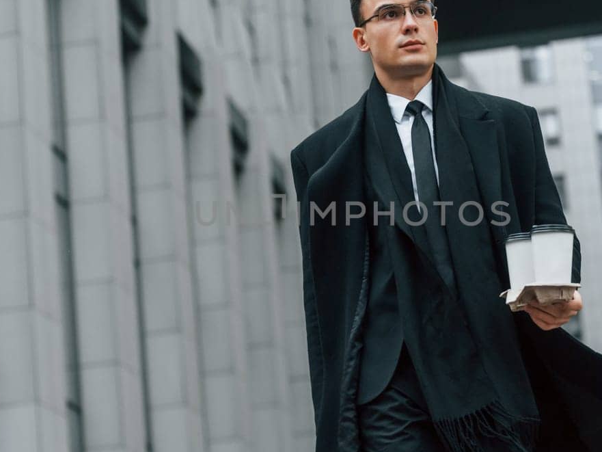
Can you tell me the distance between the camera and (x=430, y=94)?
17.9 ft

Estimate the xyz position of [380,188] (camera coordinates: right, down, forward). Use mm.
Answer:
(242, -115, 5299)

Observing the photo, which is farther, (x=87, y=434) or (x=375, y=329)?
(x=87, y=434)

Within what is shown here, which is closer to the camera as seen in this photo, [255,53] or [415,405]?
[415,405]

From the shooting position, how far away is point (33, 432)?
1760 centimetres

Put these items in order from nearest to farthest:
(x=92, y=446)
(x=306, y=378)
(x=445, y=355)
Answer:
(x=445, y=355), (x=92, y=446), (x=306, y=378)

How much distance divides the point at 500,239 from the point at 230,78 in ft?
83.9

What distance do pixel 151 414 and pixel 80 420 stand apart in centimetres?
313

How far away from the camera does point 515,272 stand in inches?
186

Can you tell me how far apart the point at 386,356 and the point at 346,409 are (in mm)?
192

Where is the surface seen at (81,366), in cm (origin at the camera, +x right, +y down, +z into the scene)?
(-268, 171, 2132)

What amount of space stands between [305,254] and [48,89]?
622 inches

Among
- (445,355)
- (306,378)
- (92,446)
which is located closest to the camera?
(445,355)

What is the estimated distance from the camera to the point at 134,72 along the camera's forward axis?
25.3m

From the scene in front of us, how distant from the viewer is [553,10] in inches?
1895

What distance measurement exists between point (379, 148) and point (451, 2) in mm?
44070

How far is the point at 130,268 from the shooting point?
22.0m

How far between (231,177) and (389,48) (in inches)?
930

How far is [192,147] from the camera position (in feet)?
93.1

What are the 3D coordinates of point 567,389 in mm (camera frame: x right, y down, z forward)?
(808, 495, 5253)

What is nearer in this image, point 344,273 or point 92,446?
point 344,273

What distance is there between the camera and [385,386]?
5.03 metres

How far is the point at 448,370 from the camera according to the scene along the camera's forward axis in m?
5.02
